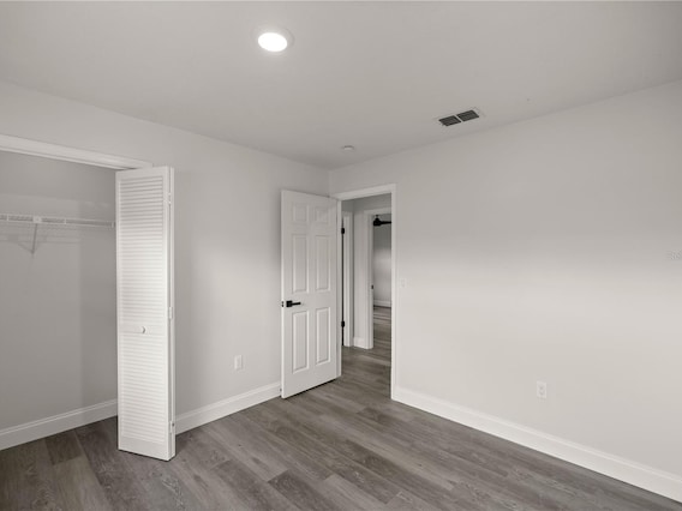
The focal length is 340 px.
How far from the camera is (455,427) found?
9.91 ft

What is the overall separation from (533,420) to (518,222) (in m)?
1.57

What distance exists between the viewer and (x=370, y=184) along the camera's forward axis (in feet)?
12.5

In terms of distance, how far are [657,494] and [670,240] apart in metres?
1.60

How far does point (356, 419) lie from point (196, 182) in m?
2.60

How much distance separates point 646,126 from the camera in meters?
2.30

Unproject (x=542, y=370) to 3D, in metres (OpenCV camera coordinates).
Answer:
(1.55, 0.89, 2.69)

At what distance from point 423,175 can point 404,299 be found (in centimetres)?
127

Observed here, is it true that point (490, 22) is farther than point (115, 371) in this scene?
No

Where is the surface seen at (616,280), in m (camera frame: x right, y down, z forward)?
(1.88, 0.17, 2.40)

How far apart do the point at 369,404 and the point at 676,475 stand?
2.19 metres

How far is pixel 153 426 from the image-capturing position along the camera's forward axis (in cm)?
242

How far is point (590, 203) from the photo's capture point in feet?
8.20

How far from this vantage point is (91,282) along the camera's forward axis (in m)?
3.03

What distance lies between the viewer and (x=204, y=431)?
2.84m

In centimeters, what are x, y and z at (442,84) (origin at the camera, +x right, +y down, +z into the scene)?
(64, -108, 216)

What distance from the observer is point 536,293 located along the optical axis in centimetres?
272

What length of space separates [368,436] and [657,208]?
104 inches

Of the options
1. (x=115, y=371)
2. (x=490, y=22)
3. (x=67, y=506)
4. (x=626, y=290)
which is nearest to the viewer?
(x=490, y=22)

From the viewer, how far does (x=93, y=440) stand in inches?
104

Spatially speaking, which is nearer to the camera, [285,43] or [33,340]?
[285,43]

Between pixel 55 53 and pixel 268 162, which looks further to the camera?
pixel 268 162

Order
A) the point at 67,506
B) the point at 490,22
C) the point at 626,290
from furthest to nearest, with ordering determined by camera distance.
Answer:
the point at 626,290 > the point at 67,506 > the point at 490,22
